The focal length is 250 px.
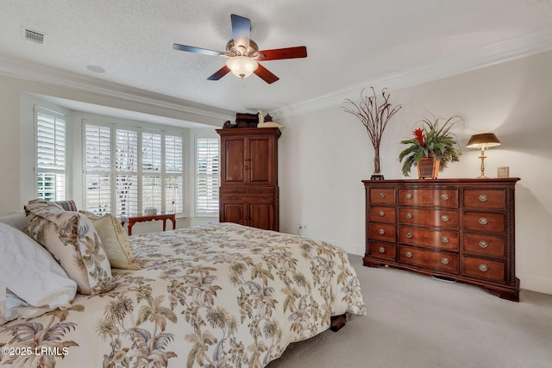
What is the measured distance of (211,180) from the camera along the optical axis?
217 inches

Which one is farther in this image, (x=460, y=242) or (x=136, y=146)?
(x=136, y=146)

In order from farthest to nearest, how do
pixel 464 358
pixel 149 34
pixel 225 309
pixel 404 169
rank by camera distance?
1. pixel 404 169
2. pixel 149 34
3. pixel 464 358
4. pixel 225 309

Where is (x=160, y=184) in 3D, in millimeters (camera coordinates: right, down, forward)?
(-2301, 17, 5094)

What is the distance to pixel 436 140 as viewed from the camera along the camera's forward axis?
2.90 m

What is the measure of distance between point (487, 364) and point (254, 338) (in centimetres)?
146

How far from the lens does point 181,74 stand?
136 inches

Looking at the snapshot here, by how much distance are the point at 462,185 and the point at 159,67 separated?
12.5 feet

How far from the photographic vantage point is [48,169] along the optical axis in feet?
12.0

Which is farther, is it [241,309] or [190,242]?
[190,242]

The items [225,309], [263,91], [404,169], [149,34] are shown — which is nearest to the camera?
[225,309]

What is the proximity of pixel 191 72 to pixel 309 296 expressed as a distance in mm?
3124

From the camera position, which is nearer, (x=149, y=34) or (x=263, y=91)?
(x=149, y=34)

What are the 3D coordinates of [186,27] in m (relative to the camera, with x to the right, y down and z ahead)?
(-0.85, -1.49, 2.41)

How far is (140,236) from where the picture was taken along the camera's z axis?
2.22 metres

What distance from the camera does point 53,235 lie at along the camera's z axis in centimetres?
108

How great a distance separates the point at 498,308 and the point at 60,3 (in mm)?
4565

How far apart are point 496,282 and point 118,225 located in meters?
3.31

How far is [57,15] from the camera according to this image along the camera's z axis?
226cm

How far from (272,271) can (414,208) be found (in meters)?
2.26

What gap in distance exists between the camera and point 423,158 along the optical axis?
117 inches

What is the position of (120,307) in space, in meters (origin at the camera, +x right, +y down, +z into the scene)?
(-0.63, 0.50, 1.03)

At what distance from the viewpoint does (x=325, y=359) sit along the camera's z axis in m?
1.62
